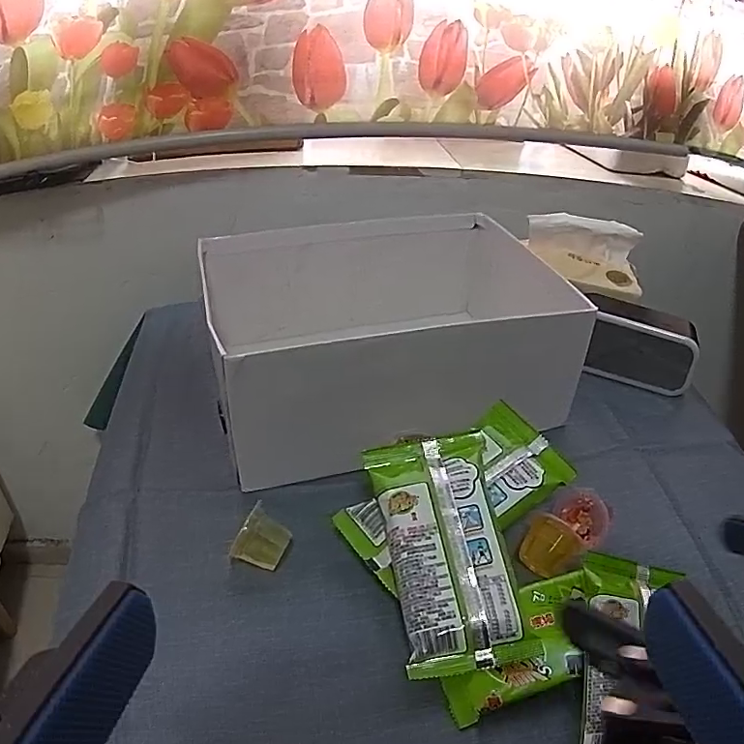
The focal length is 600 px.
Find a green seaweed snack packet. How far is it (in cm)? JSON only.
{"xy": [444, 541], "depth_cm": 34.4}
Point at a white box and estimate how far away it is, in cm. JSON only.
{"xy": [374, 358], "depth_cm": 39.5}
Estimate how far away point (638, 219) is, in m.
0.768
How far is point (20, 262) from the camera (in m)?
0.653
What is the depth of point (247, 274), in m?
0.532
